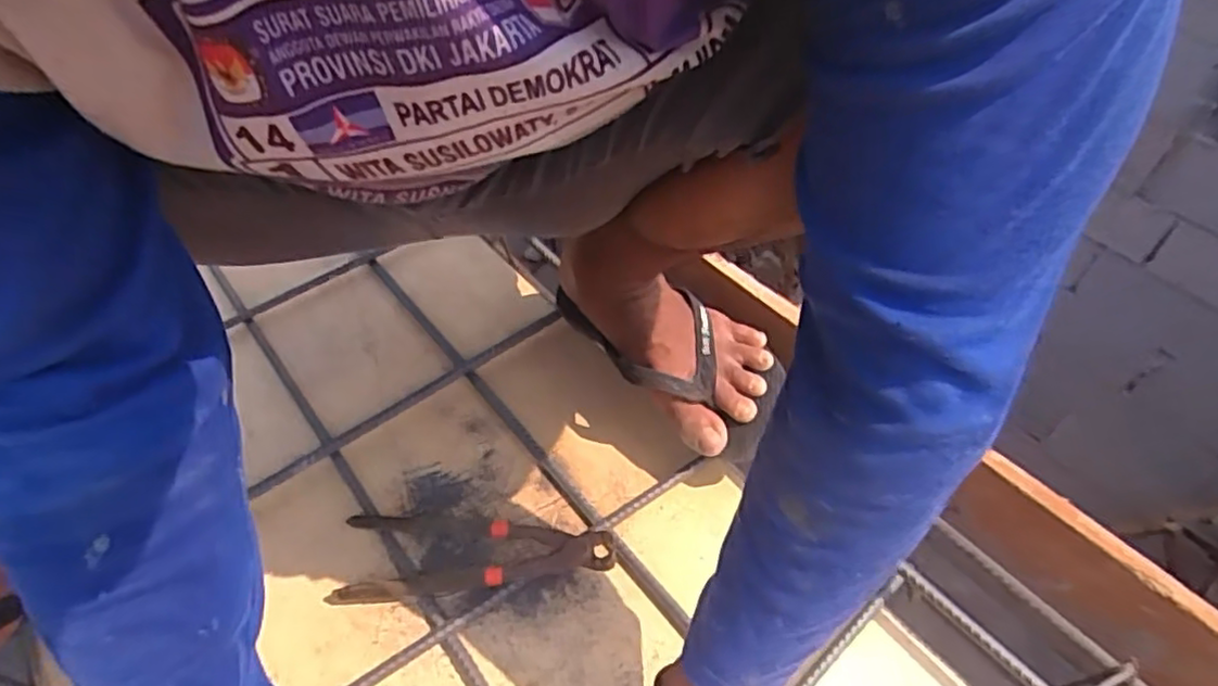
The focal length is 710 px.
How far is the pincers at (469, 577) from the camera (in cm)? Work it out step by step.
Endpoints: (325, 601), (615, 559)
Actual span ~ 24.1 cm
Apparent span = sqrt((615 - 325)**2 + (601 - 559)**2) = 293 px
Depth = focal length * actual span / apparent span = 710 * 24.1 / 293 = 58.4 cm
